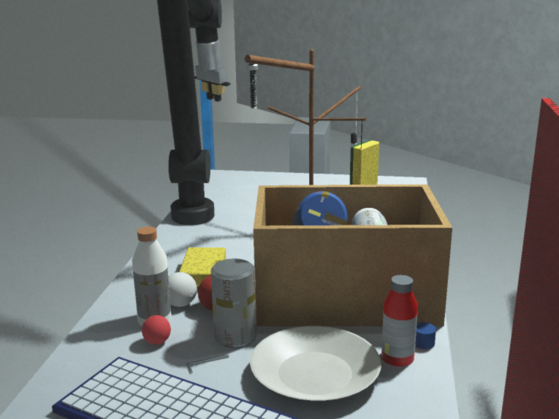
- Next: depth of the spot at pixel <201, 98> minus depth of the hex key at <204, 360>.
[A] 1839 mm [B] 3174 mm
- A
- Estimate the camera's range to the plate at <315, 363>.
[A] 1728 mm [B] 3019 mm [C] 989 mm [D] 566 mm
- C
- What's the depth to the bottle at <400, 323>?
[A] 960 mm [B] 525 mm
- A
